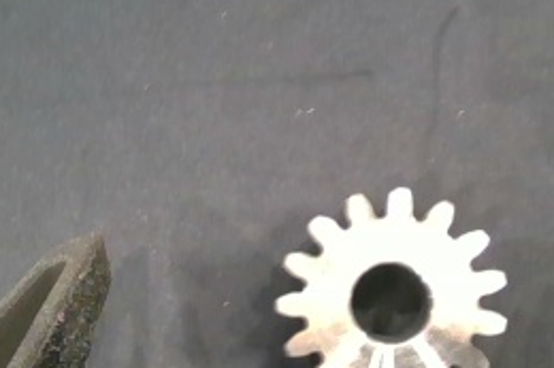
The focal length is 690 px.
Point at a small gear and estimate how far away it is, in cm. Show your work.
Pixel: (369, 341)
Opposite edges: (294, 334), (486, 270)
Size in the image = √((486 − 294)² + (334 − 270)²) = 202 px
Physical size ≈ 3.7 cm
Depth = focal length × physical size ÷ size in the image = 690 × 3.7 ÷ 202 = 12.6 cm
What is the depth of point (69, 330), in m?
0.107
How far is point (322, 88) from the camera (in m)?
0.155
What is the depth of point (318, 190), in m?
0.155
